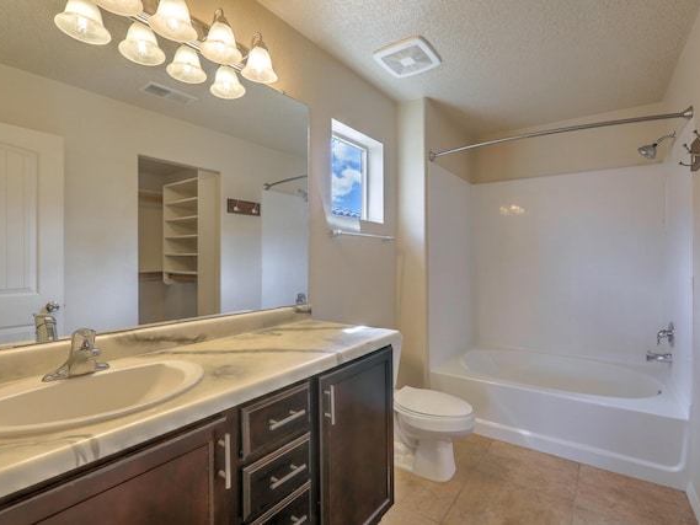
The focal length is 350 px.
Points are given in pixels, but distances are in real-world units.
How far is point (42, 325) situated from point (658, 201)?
362 cm

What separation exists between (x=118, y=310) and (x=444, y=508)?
170cm

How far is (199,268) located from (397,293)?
4.91 ft

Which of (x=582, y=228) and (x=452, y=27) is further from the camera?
(x=582, y=228)

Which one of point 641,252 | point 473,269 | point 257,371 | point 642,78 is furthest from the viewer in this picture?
point 473,269

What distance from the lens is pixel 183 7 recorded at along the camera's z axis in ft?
4.04

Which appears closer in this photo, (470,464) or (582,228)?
(470,464)

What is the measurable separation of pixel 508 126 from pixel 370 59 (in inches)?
65.1

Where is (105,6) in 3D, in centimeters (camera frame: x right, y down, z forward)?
(-77, -81, 114)

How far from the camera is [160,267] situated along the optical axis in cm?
133

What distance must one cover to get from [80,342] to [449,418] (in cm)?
164

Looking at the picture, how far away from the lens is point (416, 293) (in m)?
2.51

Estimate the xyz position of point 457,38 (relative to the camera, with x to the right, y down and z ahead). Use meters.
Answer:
(0.57, -1.19, 1.84)

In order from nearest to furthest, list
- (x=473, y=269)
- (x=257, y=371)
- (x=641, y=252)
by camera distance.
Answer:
(x=257, y=371)
(x=641, y=252)
(x=473, y=269)

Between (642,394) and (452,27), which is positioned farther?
(642,394)

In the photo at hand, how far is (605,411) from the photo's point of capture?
197 centimetres

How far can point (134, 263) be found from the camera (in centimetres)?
127

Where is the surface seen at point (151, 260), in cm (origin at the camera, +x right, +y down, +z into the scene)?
(-72, -1, 130)

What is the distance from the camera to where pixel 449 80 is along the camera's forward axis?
7.39 feet

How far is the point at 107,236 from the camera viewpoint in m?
1.20

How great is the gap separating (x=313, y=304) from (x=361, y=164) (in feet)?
3.56

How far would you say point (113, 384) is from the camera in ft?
3.36

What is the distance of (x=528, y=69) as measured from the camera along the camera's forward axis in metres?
2.13
